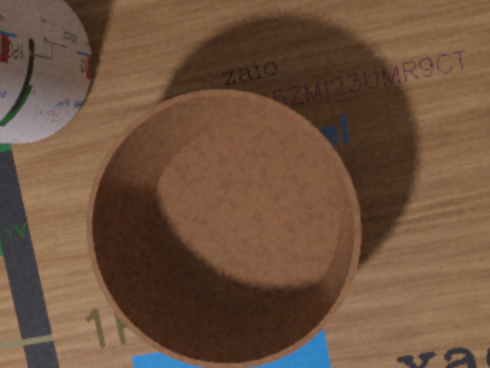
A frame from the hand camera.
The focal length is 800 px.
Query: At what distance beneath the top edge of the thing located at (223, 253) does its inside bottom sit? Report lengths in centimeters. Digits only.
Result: 4.4
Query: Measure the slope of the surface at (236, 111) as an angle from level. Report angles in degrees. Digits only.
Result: 73
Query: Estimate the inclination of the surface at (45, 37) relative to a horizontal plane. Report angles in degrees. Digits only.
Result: 90
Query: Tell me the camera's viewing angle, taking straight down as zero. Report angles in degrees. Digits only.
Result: 13
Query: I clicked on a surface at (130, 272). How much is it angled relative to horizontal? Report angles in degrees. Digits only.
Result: 76
